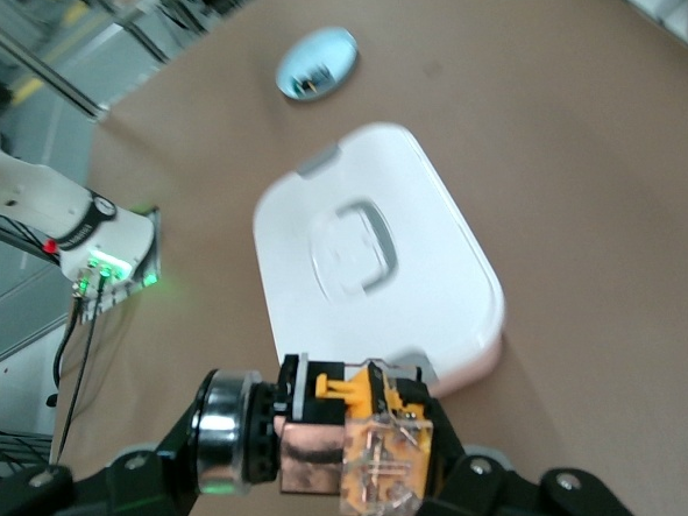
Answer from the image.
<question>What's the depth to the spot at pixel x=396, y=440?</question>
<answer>It's 0.118 m away.</answer>
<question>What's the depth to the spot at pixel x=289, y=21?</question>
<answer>It's 1.100 m away.</answer>
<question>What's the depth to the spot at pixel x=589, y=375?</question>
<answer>It's 0.471 m away.</answer>
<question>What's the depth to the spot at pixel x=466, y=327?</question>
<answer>It's 0.391 m away.</answer>
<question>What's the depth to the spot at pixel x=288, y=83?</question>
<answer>It's 0.958 m away.</answer>
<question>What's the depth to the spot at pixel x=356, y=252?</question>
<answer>It's 0.487 m away.</answer>
